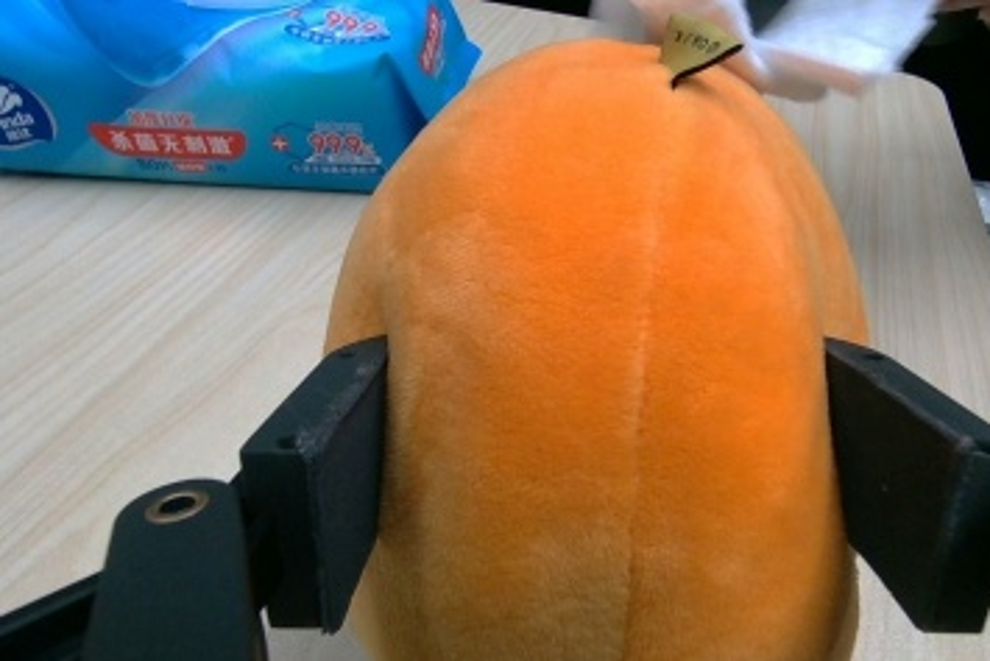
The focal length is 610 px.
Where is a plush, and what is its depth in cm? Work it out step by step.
Position in the image: (598, 271)
Edge pixels: (391, 354), (821, 354)
Size in pixels = 821 − 391 = 430 px
True size ≈ 5.8 cm
Distance from the camera = focal length × true size / size in pixels = 610 × 5.8 / 430 = 8.2 cm
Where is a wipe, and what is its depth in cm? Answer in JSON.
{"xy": [832, 43], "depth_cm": 12.7}
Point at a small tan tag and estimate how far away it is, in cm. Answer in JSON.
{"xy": [701, 46], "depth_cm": 9.0}
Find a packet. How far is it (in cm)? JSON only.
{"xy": [207, 90], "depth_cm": 23.0}
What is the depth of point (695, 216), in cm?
7.8
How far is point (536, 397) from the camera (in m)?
0.07
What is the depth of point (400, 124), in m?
0.24
